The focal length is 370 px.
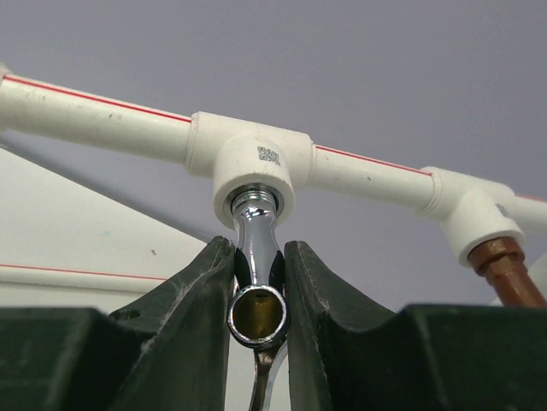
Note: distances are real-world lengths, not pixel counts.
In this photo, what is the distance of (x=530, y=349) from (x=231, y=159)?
0.142 m

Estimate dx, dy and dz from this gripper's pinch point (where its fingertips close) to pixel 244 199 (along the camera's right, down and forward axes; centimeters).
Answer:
(-0.7, -2.0, 1.0)

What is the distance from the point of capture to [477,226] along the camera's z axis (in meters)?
0.215

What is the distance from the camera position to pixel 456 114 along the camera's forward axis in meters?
0.446

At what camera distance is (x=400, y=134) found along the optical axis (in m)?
0.477

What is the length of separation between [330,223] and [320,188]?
1.255 feet

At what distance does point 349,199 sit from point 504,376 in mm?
523

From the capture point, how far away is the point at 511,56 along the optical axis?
40.4cm

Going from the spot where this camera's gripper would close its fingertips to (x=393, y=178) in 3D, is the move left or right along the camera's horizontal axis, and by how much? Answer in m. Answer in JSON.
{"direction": "right", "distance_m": 0.073}

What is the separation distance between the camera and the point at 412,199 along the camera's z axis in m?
0.216

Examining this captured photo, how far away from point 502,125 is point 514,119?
13 millimetres

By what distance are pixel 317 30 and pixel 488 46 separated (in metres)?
0.190

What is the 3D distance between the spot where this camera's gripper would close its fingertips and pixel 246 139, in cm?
5.4

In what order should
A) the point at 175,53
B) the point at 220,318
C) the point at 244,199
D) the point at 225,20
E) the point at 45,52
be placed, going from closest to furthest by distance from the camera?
the point at 220,318
the point at 244,199
the point at 225,20
the point at 175,53
the point at 45,52

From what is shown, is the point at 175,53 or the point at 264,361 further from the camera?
the point at 175,53

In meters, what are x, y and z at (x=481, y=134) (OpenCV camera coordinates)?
(0.253, -0.087, 0.450)

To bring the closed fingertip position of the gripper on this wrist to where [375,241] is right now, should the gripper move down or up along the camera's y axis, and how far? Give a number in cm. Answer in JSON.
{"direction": "down", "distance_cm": 3.8}

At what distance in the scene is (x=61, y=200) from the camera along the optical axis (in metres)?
0.628

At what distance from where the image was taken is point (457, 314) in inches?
1.33

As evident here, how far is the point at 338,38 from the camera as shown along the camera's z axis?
1.435 ft

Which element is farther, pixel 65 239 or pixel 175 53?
pixel 65 239

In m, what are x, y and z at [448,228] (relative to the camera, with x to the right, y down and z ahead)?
(0.109, 0.014, 0.231)

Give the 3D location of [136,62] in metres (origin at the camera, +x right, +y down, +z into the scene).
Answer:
(-0.198, -0.205, 0.524)

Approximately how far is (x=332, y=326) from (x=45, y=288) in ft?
1.796

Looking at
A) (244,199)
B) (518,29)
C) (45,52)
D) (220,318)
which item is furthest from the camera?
(45,52)

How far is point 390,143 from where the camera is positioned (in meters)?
0.486

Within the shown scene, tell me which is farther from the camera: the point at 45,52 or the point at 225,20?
the point at 45,52
